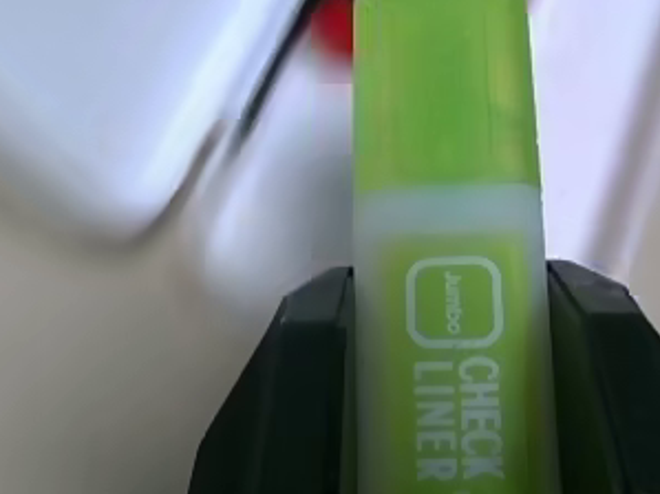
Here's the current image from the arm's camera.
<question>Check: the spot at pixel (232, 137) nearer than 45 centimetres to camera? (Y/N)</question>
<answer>Y</answer>
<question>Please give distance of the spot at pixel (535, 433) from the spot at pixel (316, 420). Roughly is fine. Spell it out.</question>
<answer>Three centimetres</answer>
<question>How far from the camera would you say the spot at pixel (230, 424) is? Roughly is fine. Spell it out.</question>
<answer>Nine centimetres</answer>
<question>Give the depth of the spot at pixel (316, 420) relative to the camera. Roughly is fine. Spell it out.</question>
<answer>Nine centimetres</answer>
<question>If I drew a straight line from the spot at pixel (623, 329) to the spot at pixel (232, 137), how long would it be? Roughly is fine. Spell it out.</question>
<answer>Eleven centimetres</answer>
